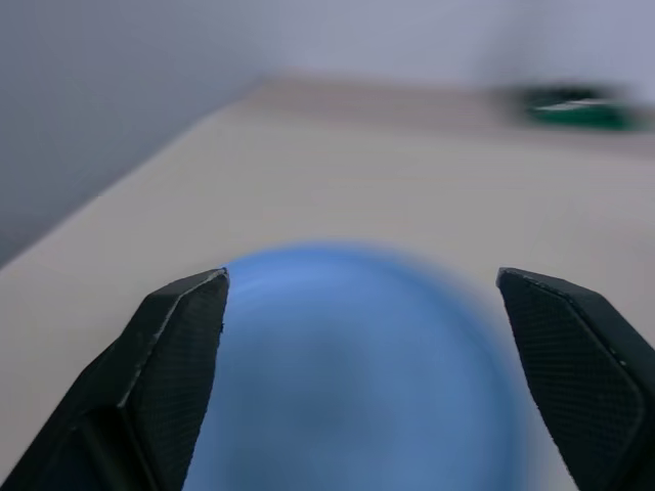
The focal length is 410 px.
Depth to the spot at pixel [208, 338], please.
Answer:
8.8 cm.
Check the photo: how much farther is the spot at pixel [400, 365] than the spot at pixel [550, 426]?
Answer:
12.2 cm.
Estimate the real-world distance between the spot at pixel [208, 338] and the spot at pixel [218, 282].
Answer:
1.4 cm.
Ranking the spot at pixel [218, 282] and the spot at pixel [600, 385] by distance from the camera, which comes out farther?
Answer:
The spot at pixel [218, 282].
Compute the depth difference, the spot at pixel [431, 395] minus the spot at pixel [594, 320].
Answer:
11.9 cm.
